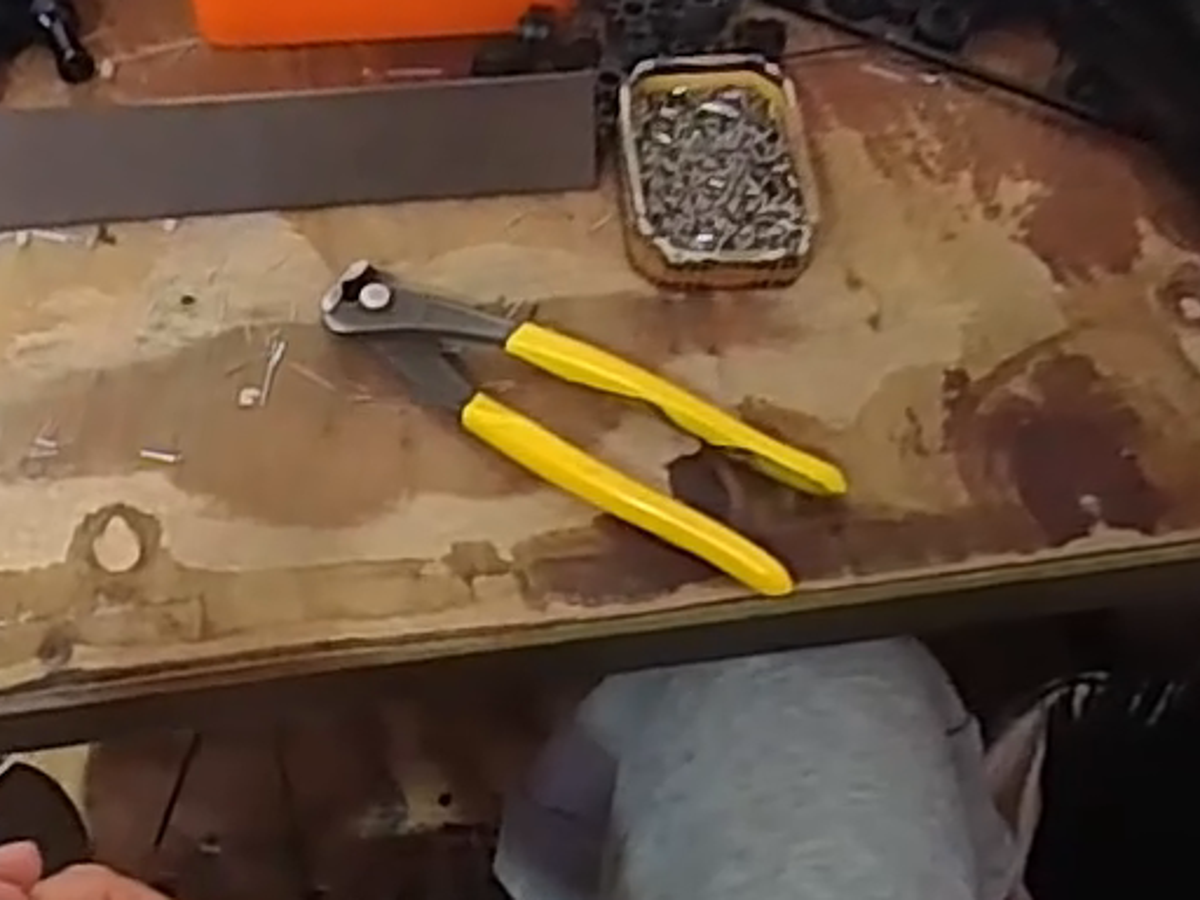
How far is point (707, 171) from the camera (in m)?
0.449
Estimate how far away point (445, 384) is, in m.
0.410
